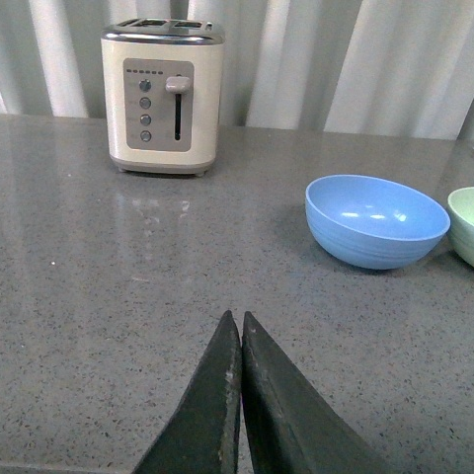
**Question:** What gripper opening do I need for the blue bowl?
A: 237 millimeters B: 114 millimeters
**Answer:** B

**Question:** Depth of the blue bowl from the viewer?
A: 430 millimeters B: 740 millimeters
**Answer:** A

